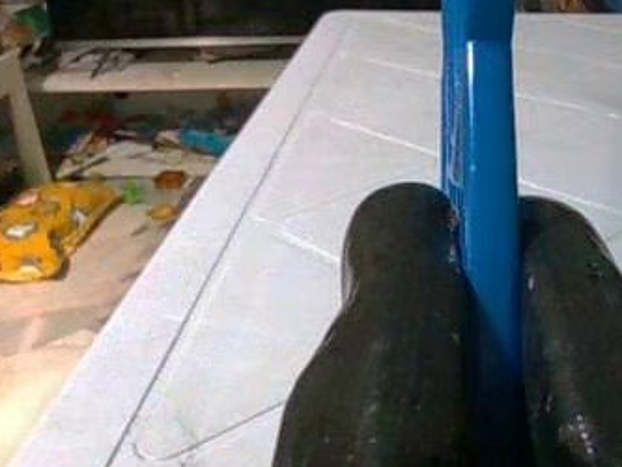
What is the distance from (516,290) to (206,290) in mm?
226

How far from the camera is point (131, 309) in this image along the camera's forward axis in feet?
0.937

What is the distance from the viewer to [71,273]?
179.4cm

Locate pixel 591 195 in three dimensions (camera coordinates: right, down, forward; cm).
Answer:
(12.8, -1.7, 33.6)

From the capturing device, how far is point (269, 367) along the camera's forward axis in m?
0.249

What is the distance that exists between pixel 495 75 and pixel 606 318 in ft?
0.106

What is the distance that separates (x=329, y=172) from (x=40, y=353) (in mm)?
1291

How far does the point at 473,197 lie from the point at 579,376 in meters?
0.024

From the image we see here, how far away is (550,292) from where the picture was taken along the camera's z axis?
0.070 metres

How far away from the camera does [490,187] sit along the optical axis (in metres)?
0.079

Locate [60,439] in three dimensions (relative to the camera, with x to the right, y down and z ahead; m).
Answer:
(-0.069, 0.057, 0.231)

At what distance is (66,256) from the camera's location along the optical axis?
1819 millimetres

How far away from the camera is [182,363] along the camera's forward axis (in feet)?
0.837

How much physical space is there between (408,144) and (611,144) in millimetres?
108

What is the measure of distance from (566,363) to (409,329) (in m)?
0.014

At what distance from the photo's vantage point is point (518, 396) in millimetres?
71

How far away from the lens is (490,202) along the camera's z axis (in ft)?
0.258

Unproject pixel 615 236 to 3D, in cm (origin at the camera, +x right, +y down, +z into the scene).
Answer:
(12.5, 0.1, 30.1)
